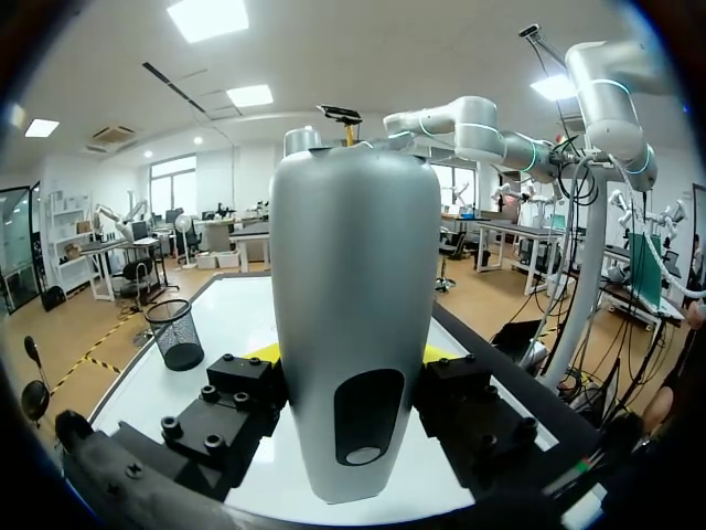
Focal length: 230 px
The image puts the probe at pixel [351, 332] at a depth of 6.6 centimetres.
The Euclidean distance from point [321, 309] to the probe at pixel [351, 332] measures 1.1 centimetres.
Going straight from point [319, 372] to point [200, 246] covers 525.2 centimetres.
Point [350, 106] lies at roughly 329.7 centimetres from the camera.
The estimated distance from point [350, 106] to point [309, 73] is 127.4 centimetres.
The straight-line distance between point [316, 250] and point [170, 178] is 662.1 centimetres.
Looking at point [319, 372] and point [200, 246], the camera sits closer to point [319, 372].
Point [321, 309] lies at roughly 6.6 centimetres from the camera.
